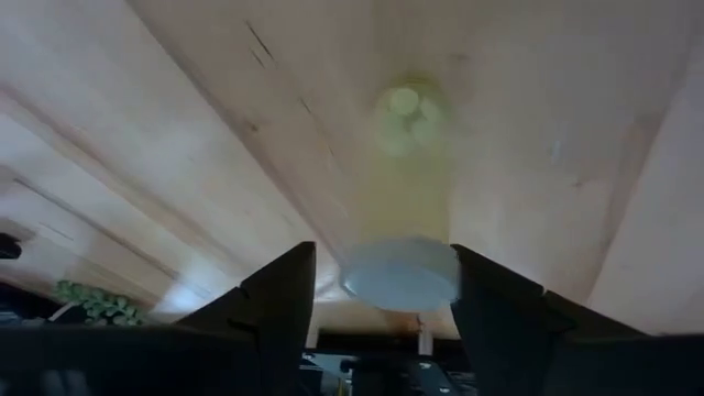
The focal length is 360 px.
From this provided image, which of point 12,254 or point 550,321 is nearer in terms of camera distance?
point 550,321

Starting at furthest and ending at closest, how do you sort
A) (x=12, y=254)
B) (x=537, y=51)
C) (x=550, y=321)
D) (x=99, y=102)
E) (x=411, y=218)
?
(x=12, y=254) > (x=411, y=218) > (x=99, y=102) > (x=537, y=51) > (x=550, y=321)

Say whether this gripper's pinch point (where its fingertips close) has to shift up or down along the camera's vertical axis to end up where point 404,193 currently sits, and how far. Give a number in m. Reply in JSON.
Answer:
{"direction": "up", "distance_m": 0.023}

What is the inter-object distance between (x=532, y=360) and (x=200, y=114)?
5.05 inches

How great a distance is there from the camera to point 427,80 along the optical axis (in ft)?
0.366

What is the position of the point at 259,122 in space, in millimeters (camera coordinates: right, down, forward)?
(-36, -29, 133)

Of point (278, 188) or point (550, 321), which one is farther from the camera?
point (278, 188)

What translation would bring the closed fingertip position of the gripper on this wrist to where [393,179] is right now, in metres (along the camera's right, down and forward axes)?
(0.006, -0.028, 0.041)

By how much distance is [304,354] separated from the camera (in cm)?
32.6

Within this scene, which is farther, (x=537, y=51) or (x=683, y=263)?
(x=683, y=263)

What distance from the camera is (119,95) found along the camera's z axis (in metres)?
0.129

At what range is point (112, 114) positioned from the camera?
137 millimetres

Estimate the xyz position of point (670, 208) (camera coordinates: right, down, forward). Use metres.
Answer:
(0.131, 0.003, 0.146)

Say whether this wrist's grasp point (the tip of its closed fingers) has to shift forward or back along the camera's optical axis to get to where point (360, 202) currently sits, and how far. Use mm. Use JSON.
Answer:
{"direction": "forward", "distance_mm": 56}

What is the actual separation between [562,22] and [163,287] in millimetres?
300

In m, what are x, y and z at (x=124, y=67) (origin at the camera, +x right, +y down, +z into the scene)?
(-0.078, -0.045, 0.119)

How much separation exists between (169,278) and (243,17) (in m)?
0.222

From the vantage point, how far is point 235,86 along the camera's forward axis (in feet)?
0.396

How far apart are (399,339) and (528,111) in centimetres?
25.2

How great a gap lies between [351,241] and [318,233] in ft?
0.060

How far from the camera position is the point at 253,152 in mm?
146

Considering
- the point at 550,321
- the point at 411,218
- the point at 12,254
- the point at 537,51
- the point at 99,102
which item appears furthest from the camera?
the point at 12,254

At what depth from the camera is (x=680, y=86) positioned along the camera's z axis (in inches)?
4.09

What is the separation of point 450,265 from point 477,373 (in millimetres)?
27

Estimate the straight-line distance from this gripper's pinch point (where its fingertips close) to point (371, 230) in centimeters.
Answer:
7.4

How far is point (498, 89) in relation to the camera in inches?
4.39

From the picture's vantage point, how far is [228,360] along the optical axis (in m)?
0.047
